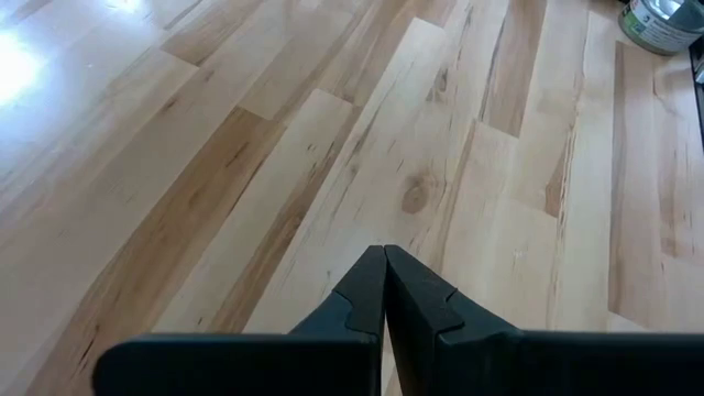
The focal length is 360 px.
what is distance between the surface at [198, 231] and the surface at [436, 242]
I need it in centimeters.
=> About 16 centimeters apart.
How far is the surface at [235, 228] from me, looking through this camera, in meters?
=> Approximately 0.23 meters.
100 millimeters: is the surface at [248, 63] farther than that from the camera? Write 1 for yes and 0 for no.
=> 1
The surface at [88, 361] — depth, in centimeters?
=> Roughly 18 centimeters from the viewpoint.
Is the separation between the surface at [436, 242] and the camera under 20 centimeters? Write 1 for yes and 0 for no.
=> 0
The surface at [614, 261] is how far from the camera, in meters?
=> The camera is 0.27 meters from the surface at [614, 261].
